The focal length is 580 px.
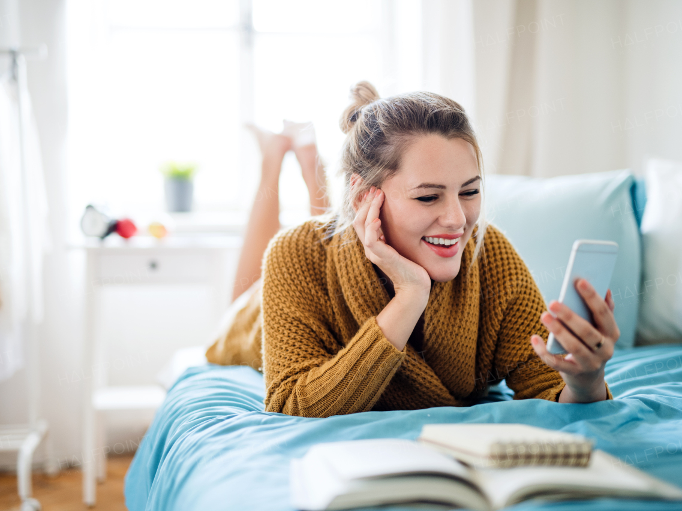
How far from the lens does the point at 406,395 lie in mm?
1052

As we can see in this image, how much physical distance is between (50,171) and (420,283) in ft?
5.63

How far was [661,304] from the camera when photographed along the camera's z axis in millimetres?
1435

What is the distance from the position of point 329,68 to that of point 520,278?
1.84 m

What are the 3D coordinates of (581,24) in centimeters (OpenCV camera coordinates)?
(95, -91, 228)

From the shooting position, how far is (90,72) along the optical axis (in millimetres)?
2281

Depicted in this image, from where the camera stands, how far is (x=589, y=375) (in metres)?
0.84

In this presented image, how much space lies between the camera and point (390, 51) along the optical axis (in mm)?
2561

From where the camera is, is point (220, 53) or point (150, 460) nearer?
point (150, 460)

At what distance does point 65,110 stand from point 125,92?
1.54 ft

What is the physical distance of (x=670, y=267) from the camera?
1434mm

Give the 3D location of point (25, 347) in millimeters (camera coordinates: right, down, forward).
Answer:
(-1142, 334, 2063)

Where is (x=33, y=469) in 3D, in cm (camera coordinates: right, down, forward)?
(-114, 80, 212)

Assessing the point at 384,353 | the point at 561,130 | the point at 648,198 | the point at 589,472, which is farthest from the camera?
the point at 561,130

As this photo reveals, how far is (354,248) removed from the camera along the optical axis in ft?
3.46

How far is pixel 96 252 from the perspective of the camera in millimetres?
1895

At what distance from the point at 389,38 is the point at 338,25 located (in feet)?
0.80

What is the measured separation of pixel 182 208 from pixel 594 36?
70.3 inches

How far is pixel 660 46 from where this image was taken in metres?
2.05

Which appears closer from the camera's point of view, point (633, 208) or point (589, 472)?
point (589, 472)

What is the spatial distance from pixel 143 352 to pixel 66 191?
706 millimetres

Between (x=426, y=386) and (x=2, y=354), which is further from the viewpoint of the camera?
(x=2, y=354)

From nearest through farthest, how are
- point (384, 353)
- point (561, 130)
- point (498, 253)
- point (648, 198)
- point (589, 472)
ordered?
point (589, 472) → point (384, 353) → point (498, 253) → point (648, 198) → point (561, 130)
